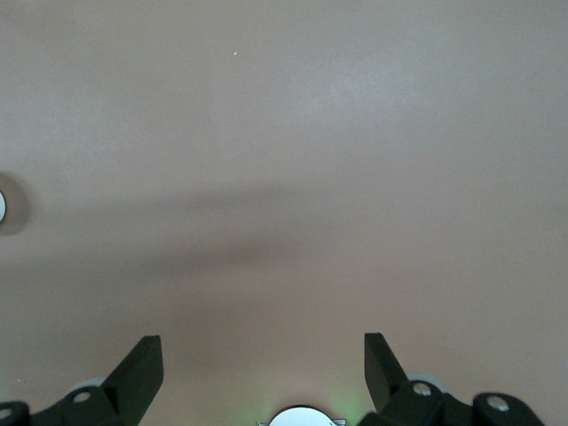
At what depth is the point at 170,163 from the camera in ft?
1.983

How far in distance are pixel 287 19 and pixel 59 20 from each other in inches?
14.74

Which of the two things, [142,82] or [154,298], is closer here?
[142,82]

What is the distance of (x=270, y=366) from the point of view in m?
0.686

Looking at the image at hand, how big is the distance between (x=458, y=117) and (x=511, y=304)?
1.186 ft

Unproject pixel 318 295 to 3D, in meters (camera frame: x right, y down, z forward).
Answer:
(0.060, 0.154, 0.648)

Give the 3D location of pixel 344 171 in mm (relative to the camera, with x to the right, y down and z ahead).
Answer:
(101, -74, 593)

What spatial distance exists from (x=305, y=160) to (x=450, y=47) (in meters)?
0.290

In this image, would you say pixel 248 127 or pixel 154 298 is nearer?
pixel 248 127

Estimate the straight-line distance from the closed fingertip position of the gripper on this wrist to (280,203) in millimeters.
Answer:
454

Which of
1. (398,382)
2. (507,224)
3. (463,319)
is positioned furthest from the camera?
(463,319)

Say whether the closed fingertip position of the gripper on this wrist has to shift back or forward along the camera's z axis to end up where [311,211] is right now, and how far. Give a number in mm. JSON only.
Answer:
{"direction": "forward", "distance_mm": 448}

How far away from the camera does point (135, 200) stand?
2.043ft

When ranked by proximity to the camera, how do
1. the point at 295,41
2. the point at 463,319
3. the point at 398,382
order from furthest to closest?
the point at 463,319 > the point at 295,41 > the point at 398,382

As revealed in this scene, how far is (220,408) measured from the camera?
71.6 centimetres

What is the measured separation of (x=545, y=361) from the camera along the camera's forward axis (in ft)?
2.149

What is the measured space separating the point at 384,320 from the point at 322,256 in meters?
0.177

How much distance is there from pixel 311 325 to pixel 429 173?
0.354 metres

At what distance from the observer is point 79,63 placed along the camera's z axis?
57.4cm

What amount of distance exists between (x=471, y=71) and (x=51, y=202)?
2.519ft

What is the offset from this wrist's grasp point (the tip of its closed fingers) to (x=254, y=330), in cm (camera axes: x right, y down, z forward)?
(-5.2, 16.7, 50.6)

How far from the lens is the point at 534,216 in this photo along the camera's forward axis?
1.949ft

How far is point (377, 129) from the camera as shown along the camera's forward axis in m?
0.574

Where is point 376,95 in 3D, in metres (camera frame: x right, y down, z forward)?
(0.149, -0.196, 0.563)

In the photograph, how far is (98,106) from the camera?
23.17 inches

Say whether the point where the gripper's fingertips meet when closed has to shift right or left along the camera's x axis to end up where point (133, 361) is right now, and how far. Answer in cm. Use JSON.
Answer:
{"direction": "left", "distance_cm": 4.5}

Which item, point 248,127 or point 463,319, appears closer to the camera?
point 248,127
